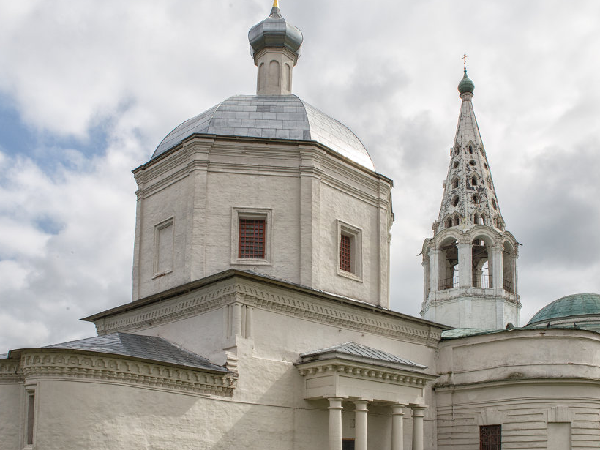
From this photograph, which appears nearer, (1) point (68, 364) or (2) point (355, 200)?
(1) point (68, 364)

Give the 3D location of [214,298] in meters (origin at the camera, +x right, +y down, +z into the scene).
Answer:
(-2.25, 1.95, 18.95)

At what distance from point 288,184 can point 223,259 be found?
3.05 metres

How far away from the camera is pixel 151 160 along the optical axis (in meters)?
23.0

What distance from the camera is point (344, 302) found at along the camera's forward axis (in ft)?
68.6

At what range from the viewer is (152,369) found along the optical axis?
16.5 m

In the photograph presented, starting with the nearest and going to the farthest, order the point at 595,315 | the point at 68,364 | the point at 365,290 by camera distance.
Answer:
1. the point at 68,364
2. the point at 365,290
3. the point at 595,315

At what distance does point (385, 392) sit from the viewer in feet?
63.9

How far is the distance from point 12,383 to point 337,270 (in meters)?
9.60

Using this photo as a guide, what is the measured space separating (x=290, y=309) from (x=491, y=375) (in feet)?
25.8

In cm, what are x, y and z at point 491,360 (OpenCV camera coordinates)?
(631, 447, 2344)

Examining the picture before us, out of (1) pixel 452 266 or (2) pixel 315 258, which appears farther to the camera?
(1) pixel 452 266

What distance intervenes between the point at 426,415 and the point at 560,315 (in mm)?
13601

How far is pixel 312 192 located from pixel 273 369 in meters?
5.64

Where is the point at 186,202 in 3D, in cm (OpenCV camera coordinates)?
(-336, -67, 2141)

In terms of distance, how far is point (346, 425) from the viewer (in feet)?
65.5

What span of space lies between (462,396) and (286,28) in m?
14.3

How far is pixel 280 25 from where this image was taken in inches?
1027

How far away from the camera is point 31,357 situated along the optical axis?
1575cm

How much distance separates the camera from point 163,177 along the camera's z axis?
22.7m

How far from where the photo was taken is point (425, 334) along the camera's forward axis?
2411 centimetres

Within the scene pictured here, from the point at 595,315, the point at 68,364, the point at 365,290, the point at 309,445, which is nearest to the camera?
the point at 68,364
